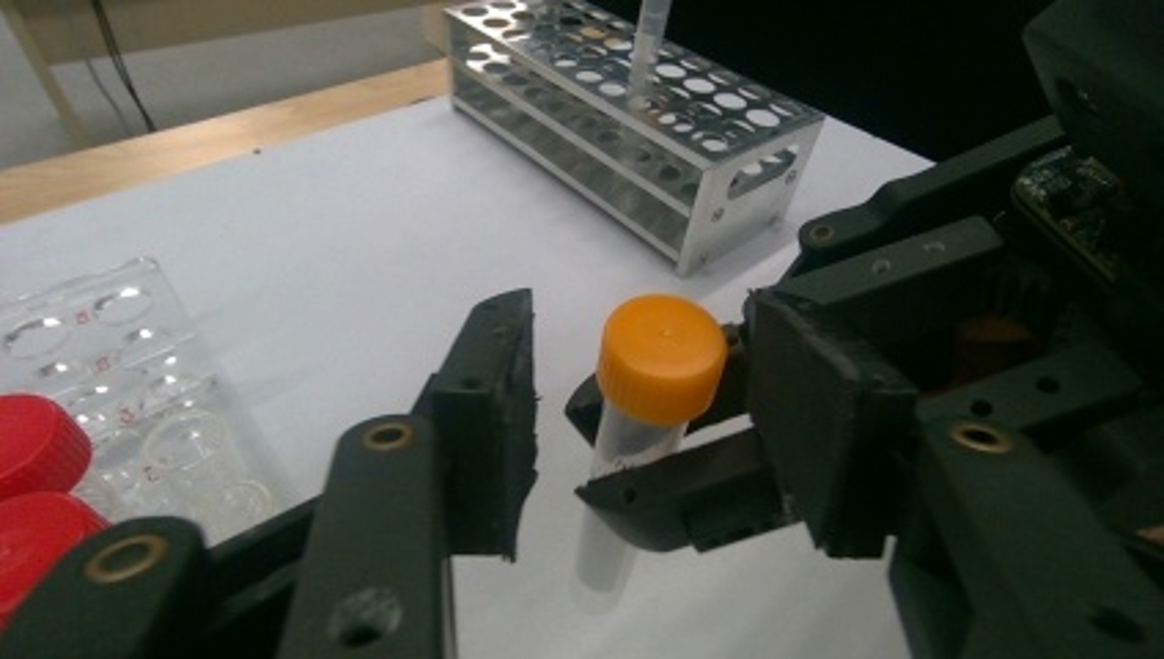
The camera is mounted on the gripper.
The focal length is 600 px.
- Which side edge of the image, right or left, would the red cap at (45,448) reach first if pushed sideways along the shortest route out?
= left
- If my eyes are on the red cap at (45,448) and I'm where the camera is, should I glance right or left to spot the orange cap at (665,347)?
= right
